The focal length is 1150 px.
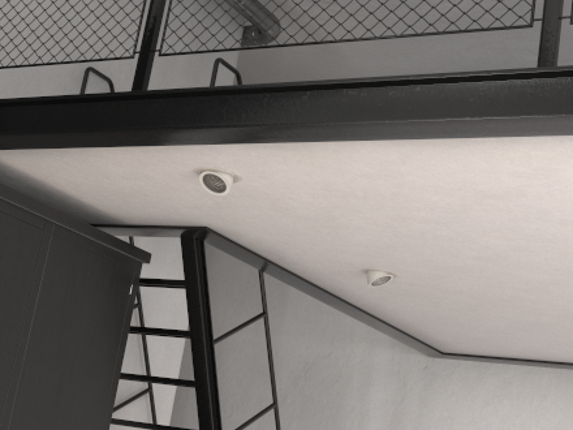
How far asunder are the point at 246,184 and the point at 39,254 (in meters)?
1.05

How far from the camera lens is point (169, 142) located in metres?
3.98

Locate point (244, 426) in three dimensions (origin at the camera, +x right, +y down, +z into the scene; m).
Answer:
(-0.21, 1.04, 5.76)

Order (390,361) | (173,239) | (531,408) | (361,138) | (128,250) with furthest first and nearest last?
1. (390,361)
2. (531,408)
3. (173,239)
4. (128,250)
5. (361,138)

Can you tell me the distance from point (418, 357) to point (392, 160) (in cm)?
408

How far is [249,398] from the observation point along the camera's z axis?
27.1ft

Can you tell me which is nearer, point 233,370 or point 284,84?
point 284,84

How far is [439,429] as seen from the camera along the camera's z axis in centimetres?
750

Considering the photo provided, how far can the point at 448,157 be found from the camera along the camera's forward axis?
370cm

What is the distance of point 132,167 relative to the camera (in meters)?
4.42

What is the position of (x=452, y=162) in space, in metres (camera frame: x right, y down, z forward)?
(0.53, -0.17, 3.74)

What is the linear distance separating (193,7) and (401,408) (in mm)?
2944

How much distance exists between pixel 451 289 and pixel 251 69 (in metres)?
3.54

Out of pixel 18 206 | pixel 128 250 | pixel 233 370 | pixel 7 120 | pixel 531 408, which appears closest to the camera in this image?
pixel 7 120

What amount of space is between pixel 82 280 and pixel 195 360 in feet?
2.34

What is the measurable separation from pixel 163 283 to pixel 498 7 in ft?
9.50

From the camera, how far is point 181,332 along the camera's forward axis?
5484 mm

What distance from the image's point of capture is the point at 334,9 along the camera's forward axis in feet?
24.3

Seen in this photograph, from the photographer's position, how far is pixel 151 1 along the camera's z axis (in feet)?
13.4

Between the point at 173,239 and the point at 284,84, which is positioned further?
the point at 173,239

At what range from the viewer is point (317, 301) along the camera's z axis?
8217 mm

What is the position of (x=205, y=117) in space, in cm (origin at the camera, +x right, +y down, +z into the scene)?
(-27, -32, 384)

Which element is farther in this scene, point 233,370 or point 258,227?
point 233,370
